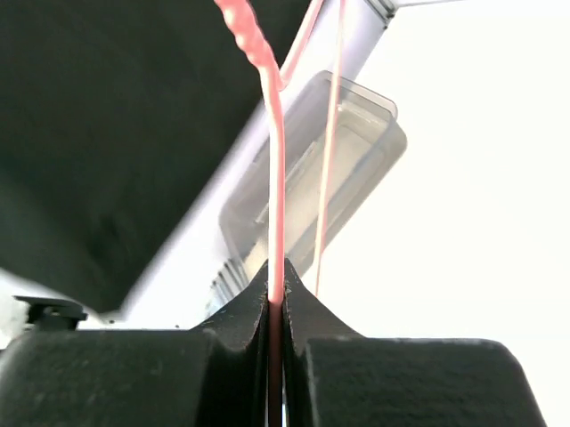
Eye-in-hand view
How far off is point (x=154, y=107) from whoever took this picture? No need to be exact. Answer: About 67 centimeters.
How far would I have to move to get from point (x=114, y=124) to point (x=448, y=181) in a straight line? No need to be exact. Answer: About 59 centimeters.
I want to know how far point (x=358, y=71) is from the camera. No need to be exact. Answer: About 82 centimeters.
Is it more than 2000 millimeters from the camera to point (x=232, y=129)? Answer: No.
